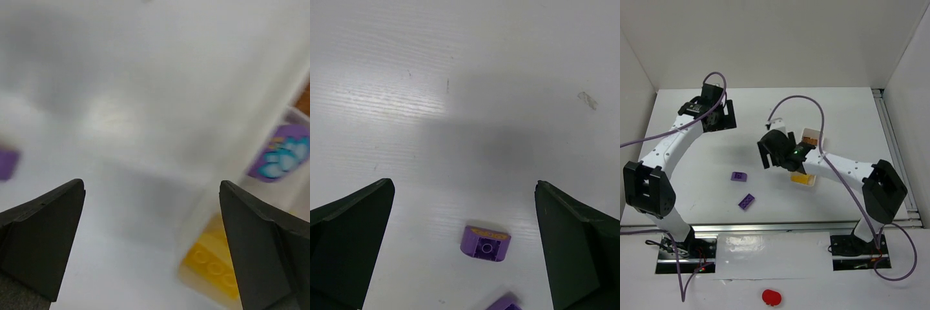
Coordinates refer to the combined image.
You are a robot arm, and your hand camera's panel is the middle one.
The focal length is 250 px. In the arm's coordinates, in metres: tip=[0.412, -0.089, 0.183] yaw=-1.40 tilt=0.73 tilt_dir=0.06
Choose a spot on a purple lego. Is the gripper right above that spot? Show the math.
Purple lego: at (485, 243)
Where the gripper would land: (453, 149)
Gap right in the image ~ 0.040 m
Gap up in the image ~ -0.120 m
Image right, in the arm's axes = (cos(yaw), sin(yaw)) = (cos(-1.40), sin(-1.40)) = (0.170, -0.985)
Image up, in the arm's axes = (-sin(yaw), cos(yaw)) = (0.985, 0.170)
Move = gap right * image right + gap up * image up = 0.040 * (0.170, -0.985) + (-0.120) * (0.985, 0.170) = (-0.111, -0.060) m
Target = tip + move = (0.412, -0.089) + (-0.111, -0.060) = (0.301, -0.149) m
Distance to move = sqrt((-0.111)**2 + (-0.060)**2) = 0.126 m
Lined up (within 0.02 m)? 0.126 >= 0.02, so no
